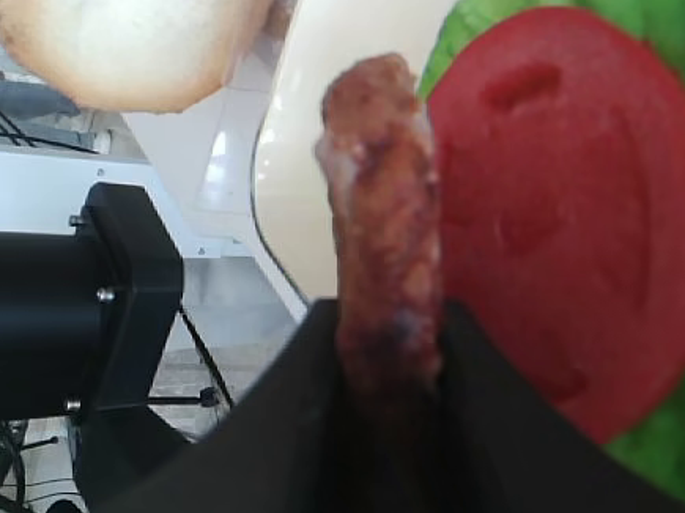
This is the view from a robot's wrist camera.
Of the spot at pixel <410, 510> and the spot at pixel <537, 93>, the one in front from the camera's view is the spot at pixel <410, 510>.
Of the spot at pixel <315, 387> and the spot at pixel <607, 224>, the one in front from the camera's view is the spot at pixel <315, 387>.
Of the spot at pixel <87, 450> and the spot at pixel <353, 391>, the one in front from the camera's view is the spot at pixel <353, 391>.
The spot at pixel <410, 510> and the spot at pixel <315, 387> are 0.9 inches apart.
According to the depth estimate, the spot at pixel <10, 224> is 38.2 inches from the camera.
